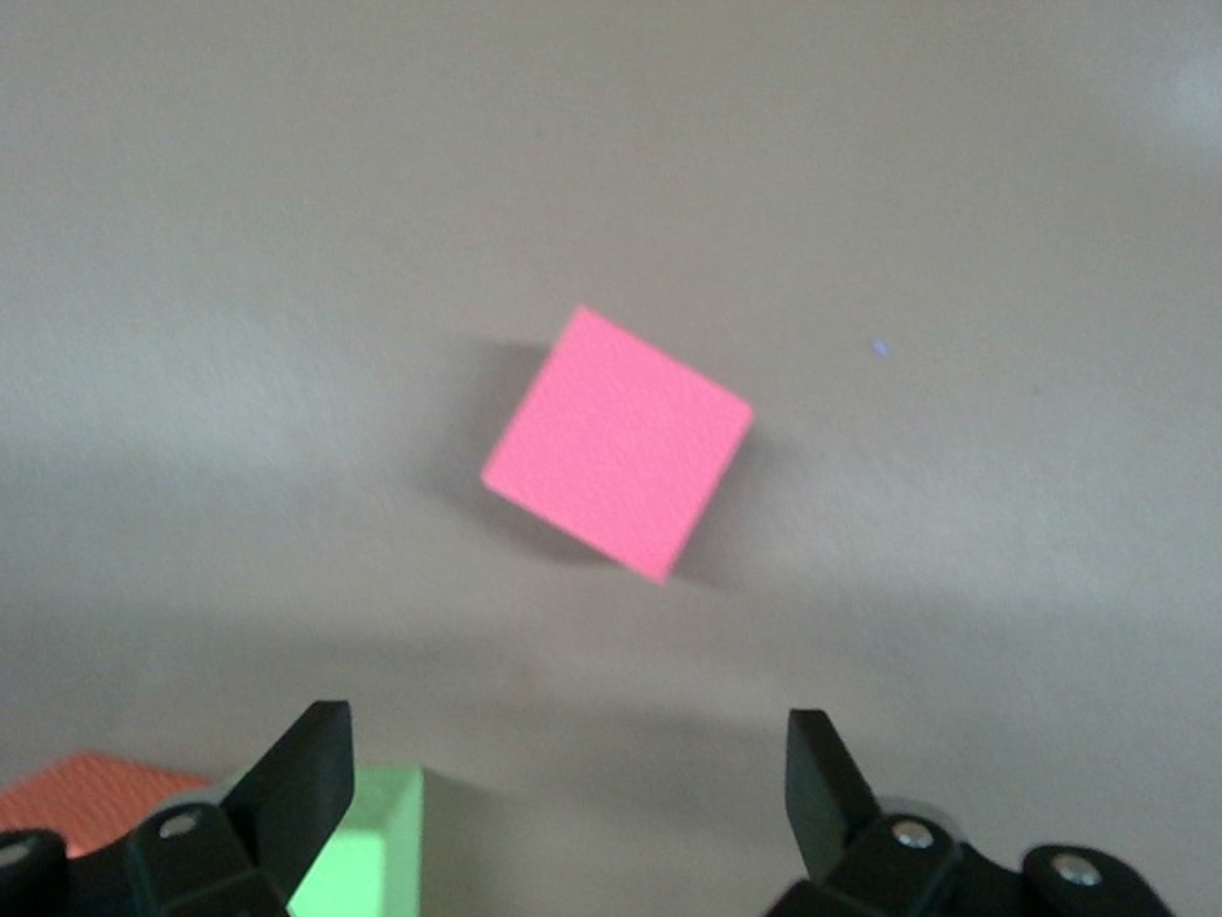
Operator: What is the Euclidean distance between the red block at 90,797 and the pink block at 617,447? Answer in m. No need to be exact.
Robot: I get 0.20 metres.
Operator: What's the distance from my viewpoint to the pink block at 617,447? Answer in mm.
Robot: It's roughly 215 millimetres from the lens.
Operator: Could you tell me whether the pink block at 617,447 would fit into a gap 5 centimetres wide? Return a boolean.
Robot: false
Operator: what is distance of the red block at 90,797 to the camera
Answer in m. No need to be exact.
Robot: Somewhere near 0.23 metres.
